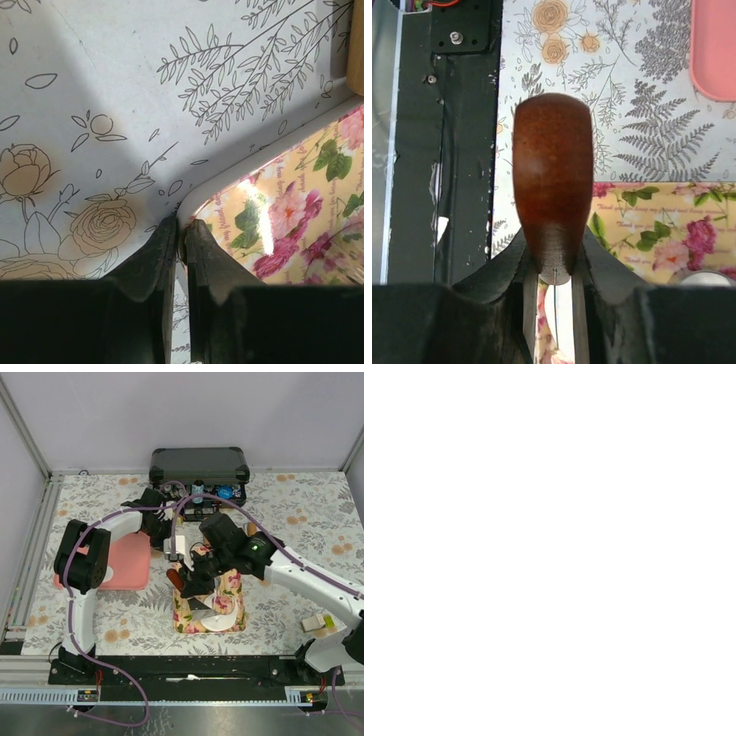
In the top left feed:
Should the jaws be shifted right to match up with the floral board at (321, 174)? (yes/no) yes
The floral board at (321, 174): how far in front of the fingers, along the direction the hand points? 1.6 inches
